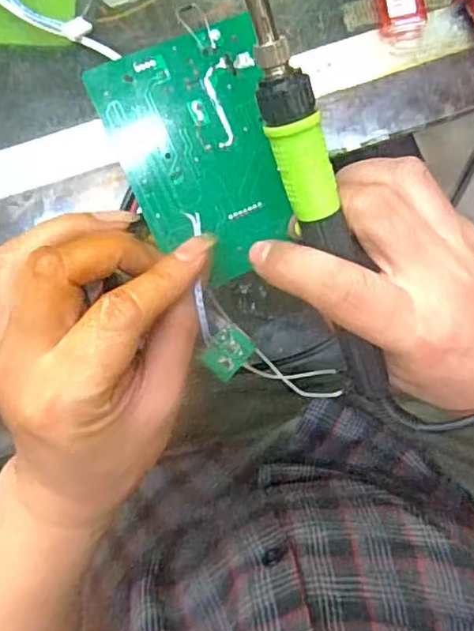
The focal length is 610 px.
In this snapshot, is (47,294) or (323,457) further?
(323,457)

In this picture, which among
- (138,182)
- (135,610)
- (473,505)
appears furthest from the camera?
(473,505)

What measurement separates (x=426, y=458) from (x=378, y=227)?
0.30m

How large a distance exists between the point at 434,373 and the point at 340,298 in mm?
60

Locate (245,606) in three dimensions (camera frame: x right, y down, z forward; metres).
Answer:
(0.005, 0.147, 0.324)

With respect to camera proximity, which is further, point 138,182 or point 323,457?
point 323,457

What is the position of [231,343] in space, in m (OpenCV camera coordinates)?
(-0.003, 0.013, 0.300)

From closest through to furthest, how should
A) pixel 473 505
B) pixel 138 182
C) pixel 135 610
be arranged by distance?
pixel 138 182 < pixel 135 610 < pixel 473 505

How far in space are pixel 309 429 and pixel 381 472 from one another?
6.8cm

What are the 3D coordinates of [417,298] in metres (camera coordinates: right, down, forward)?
(0.073, -0.007, 0.242)

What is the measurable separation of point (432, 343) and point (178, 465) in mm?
307

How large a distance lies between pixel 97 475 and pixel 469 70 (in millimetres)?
261

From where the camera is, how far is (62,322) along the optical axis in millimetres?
246

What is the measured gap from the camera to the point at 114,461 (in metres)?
0.27

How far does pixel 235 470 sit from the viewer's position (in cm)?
48.6

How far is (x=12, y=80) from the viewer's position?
356 millimetres

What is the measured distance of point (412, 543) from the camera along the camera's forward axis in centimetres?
35.0

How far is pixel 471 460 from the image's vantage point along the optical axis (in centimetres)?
47.7

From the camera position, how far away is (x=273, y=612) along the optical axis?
0.31 meters

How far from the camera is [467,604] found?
32.2 centimetres

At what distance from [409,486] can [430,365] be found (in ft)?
0.87

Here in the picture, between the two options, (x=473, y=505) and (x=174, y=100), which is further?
(x=473, y=505)

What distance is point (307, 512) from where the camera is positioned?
0.38 meters
